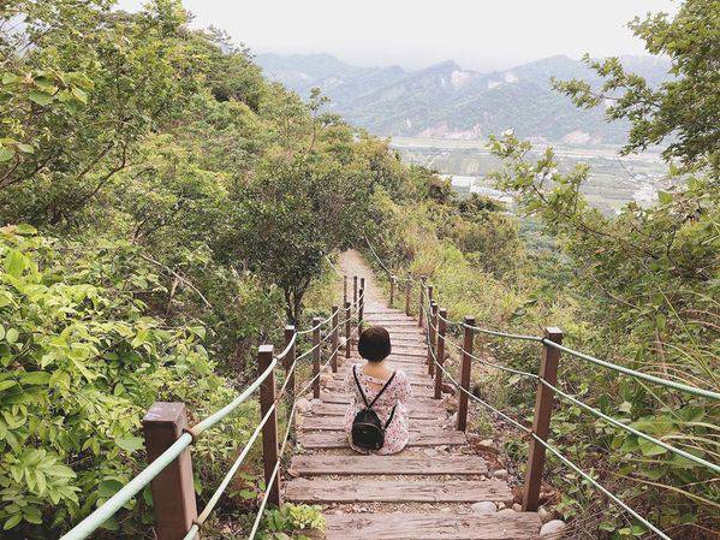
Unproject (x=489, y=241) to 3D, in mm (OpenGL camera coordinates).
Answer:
(6099, 1358, -21898)

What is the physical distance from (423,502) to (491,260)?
1883cm

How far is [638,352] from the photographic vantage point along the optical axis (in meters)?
2.53

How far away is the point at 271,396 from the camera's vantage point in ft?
9.07

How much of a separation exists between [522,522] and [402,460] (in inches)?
48.8

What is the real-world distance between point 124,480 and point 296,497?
1551mm

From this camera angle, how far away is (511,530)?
272cm

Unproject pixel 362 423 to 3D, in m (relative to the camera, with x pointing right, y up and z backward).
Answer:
(0.02, -1.31, -3.97)

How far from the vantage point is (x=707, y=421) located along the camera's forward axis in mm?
2043

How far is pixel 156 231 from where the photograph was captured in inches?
233

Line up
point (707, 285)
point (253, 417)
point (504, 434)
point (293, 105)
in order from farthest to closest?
point (293, 105)
point (504, 434)
point (253, 417)
point (707, 285)

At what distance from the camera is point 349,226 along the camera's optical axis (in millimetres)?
11210

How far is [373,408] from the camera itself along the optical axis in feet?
13.4

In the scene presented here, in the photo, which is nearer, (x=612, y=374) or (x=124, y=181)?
(x=612, y=374)

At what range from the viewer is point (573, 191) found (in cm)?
388

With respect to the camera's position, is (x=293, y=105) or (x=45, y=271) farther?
(x=293, y=105)

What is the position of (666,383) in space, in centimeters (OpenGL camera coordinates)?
(114, -42, -173)

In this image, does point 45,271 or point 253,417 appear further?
point 253,417

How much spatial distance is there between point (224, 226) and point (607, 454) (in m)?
6.42

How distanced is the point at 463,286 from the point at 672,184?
10.7 meters

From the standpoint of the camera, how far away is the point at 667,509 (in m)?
2.04

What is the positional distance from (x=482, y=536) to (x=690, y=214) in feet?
8.67

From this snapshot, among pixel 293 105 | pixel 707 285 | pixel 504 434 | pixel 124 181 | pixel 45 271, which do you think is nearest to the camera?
pixel 45 271
